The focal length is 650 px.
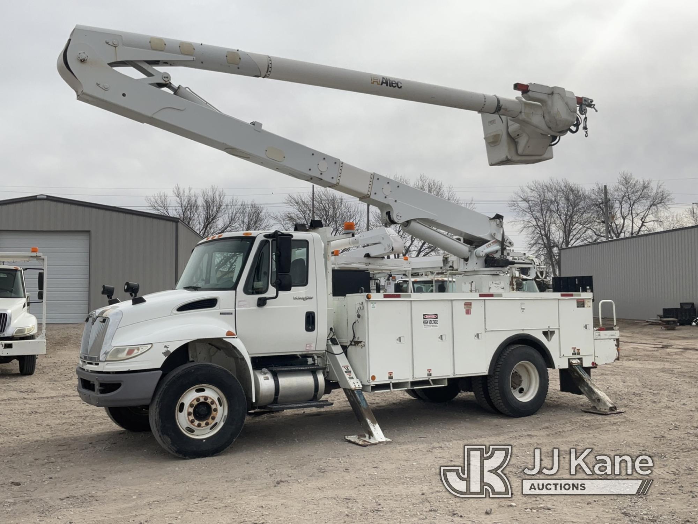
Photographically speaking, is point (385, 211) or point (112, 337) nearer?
point (112, 337)

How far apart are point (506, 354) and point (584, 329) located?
1.73 meters

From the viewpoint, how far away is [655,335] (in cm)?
2484

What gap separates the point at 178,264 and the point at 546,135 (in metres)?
20.3

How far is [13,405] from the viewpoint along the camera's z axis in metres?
10.9

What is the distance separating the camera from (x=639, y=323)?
31219 mm

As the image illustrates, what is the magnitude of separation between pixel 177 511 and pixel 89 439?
3.55 m

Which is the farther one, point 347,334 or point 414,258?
point 414,258

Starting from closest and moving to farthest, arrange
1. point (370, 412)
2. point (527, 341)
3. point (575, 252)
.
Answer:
point (370, 412) < point (527, 341) < point (575, 252)

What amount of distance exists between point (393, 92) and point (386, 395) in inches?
219

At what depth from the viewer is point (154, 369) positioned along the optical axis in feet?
22.9

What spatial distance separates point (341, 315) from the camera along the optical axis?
8.64 metres

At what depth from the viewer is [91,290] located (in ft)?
85.4

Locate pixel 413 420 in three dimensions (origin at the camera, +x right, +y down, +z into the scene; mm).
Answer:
(924, 2280, 9383)

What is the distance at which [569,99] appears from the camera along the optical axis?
381 inches

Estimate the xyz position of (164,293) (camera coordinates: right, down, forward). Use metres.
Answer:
(-2.19, 0.38, 7.75)

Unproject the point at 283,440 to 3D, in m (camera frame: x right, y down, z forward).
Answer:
(-0.81, 2.23, 8.11)

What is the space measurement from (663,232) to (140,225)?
24294mm

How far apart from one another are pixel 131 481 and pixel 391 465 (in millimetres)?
2585

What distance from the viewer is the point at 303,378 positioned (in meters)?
7.91

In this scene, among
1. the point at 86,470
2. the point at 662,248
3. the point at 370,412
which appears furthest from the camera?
the point at 662,248

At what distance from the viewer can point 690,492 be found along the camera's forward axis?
563 centimetres
